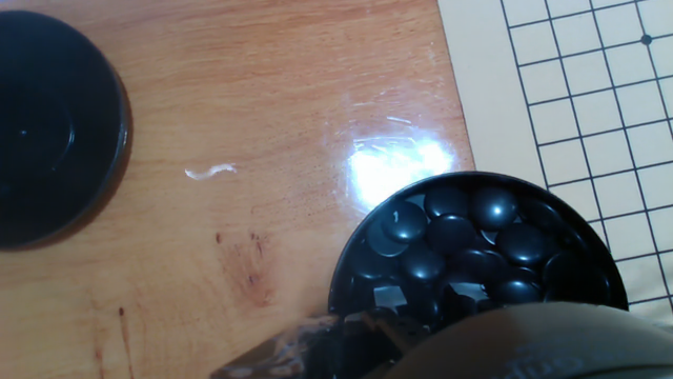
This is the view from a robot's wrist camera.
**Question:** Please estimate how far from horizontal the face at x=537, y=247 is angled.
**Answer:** 7 deg

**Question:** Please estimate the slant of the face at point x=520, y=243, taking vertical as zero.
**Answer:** 82 deg

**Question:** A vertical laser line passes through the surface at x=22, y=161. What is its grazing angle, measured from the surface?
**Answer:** 87 deg

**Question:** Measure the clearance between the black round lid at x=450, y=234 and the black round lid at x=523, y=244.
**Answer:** 1 centimeter

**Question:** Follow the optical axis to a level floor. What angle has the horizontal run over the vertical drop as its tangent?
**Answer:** 7 deg

